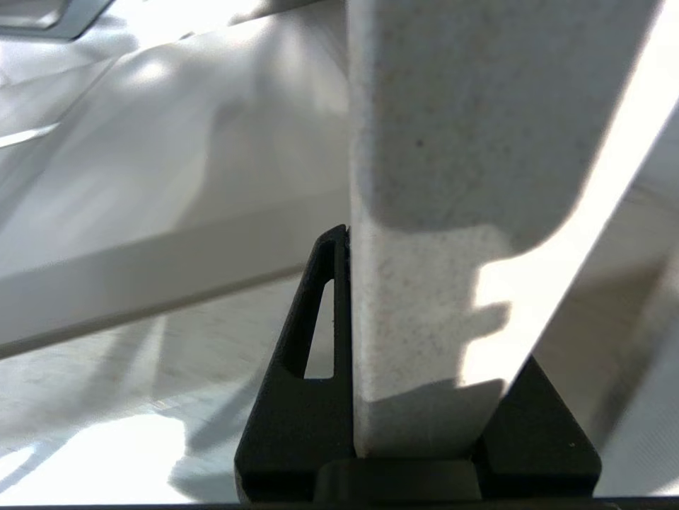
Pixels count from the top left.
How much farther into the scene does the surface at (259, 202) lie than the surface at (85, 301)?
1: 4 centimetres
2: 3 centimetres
1: 4 centimetres
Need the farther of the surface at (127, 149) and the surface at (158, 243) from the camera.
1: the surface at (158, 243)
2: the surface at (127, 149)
2: the surface at (127, 149)
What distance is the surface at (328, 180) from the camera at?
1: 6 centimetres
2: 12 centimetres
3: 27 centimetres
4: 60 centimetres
3: 27 centimetres
